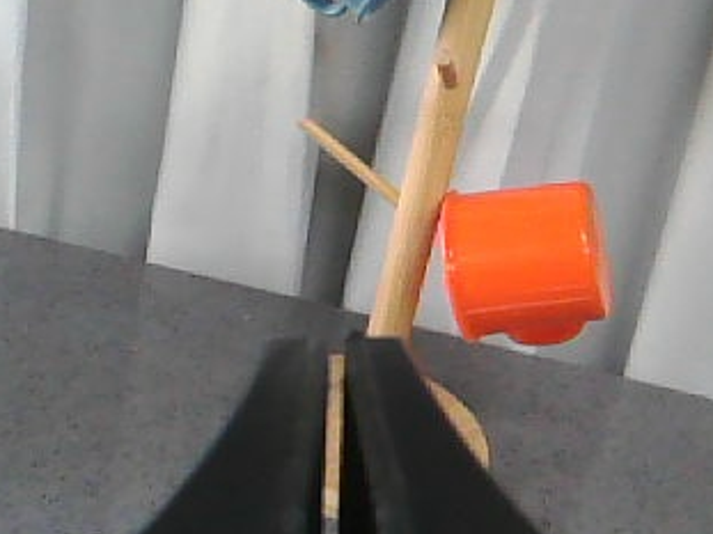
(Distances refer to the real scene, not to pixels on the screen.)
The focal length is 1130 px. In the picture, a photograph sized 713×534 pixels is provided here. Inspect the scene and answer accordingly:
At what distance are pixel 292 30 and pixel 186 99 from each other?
84mm

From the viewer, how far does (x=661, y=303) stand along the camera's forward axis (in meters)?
0.696

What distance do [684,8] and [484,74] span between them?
12.1cm

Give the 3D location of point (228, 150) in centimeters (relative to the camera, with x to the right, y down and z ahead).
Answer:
(-7.9, -7.2, 69.2)

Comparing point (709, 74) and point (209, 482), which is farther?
point (709, 74)

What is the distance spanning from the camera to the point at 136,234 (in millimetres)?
741

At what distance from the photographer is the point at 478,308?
52.9 cm

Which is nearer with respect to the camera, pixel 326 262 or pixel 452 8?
pixel 452 8

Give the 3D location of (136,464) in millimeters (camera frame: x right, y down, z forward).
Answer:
(-105, 93, 551)

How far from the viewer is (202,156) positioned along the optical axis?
699 mm

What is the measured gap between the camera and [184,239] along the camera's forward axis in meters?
0.726

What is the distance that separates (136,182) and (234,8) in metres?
0.143

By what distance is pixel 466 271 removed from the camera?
0.523m

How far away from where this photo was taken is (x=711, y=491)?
2.060 ft

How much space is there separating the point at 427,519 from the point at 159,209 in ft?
2.158

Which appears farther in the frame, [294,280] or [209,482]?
[294,280]

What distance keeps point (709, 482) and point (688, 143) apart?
0.621ft

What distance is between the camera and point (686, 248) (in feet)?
2.218

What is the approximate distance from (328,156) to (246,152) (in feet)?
0.171

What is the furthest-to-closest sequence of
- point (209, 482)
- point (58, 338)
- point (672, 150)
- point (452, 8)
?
point (672, 150) > point (58, 338) > point (452, 8) > point (209, 482)

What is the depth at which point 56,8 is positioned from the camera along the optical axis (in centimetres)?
67.2

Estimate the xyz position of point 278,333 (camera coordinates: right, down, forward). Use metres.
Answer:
(-0.047, 0.039, 0.682)

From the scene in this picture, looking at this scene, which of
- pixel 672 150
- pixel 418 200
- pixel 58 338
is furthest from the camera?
pixel 672 150
